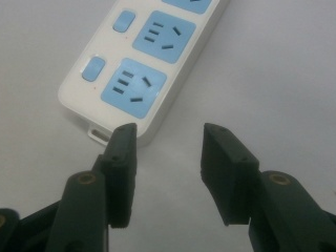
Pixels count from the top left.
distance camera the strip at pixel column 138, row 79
approx. 14.9 centimeters
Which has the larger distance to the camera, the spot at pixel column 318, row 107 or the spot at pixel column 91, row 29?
the spot at pixel column 91, row 29
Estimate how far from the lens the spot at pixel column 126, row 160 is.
approx. 7.2 centimeters
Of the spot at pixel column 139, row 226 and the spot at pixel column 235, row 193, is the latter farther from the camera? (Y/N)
N
